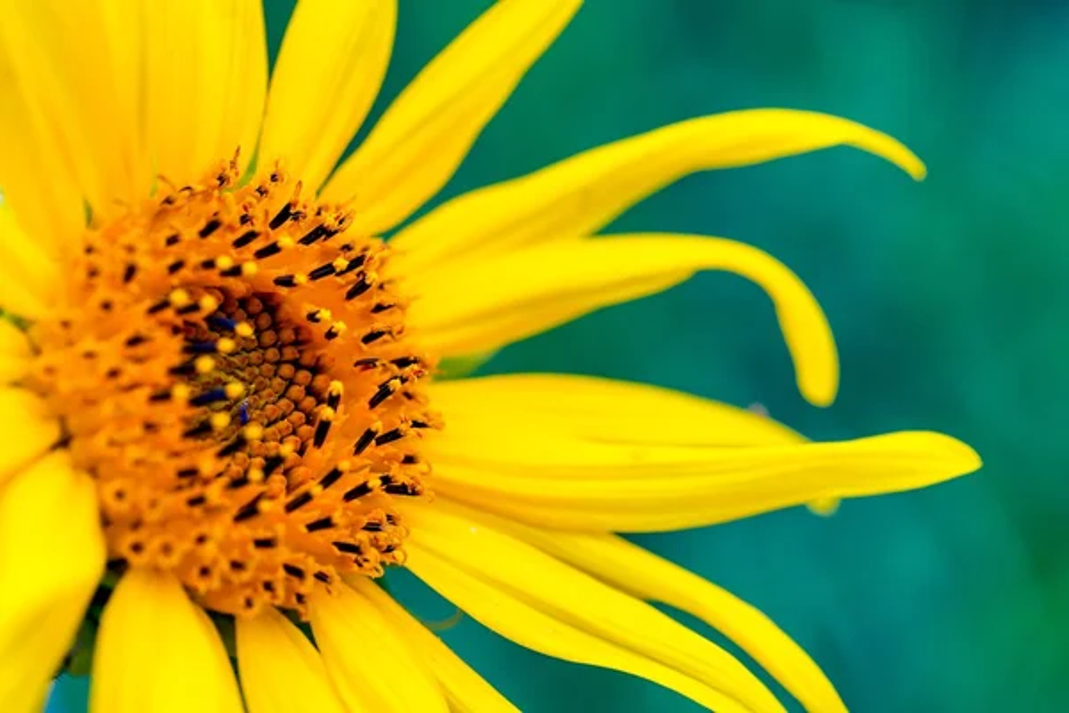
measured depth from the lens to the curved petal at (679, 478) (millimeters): 109
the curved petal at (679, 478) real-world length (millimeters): 28
